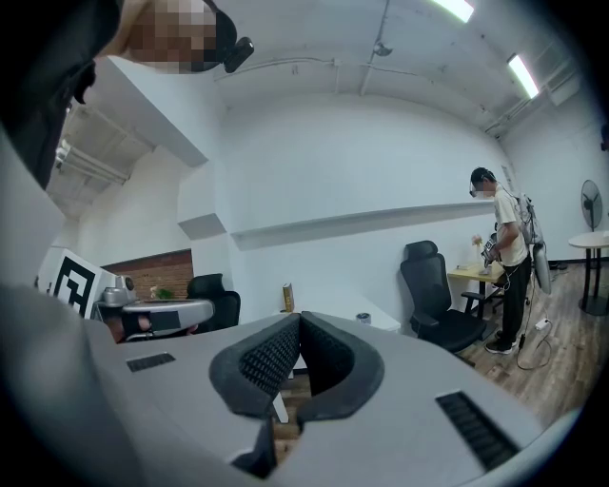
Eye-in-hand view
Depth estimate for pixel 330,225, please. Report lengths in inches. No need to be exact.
51 in
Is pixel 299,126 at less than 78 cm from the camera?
no
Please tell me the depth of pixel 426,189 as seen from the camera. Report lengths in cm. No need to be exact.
114 cm
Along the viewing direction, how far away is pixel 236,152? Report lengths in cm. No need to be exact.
120 cm
